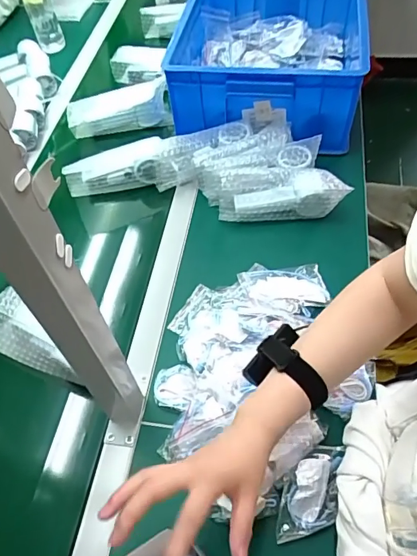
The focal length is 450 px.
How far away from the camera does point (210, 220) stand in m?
0.772

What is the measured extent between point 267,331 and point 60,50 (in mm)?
1006

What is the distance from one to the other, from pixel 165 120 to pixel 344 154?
14.82 inches

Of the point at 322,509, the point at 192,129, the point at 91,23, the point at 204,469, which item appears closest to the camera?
the point at 204,469

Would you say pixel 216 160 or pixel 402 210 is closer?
pixel 216 160

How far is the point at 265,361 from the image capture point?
44.0 cm

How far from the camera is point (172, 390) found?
0.587 metres

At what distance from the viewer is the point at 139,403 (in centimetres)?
58.9

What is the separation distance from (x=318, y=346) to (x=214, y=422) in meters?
0.164

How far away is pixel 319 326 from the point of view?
1.429 ft

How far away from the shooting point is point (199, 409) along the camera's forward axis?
529mm

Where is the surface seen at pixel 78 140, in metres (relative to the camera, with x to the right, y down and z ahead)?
(-0.279, -0.292, 0.980)

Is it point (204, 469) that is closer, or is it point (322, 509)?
point (204, 469)

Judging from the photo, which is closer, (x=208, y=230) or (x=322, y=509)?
(x=322, y=509)

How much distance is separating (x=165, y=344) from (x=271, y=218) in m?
0.278

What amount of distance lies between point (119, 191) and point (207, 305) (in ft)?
1.056

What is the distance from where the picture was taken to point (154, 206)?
888 mm

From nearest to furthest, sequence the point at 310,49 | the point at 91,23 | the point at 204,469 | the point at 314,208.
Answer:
1. the point at 204,469
2. the point at 314,208
3. the point at 310,49
4. the point at 91,23

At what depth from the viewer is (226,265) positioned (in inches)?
28.99

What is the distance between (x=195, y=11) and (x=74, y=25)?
51.6 centimetres

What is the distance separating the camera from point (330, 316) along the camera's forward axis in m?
0.435

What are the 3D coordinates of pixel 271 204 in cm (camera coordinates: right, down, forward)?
(10.4, -11.9, 74.3)

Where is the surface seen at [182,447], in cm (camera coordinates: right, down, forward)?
(-3.1, 20.2, 52.1)
